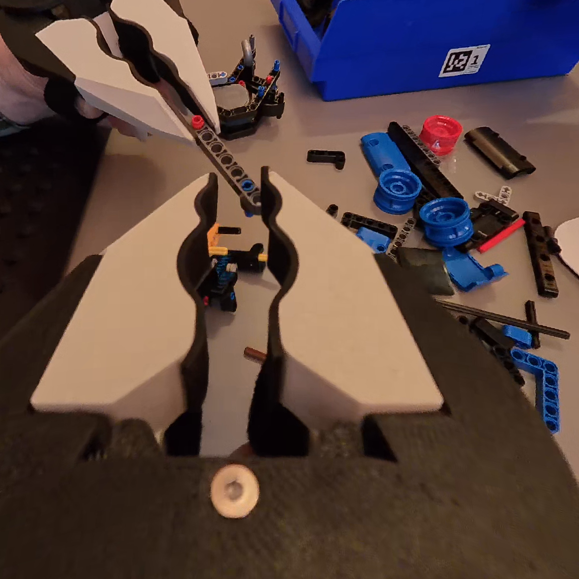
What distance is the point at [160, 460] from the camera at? Approximately 0.056 meters.
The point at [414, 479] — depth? About 0.059 meters from the camera.
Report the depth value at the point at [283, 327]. About 0.079 meters from the camera.
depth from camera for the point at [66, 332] That's 0.072 meters.
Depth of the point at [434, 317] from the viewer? 0.085 meters or so.
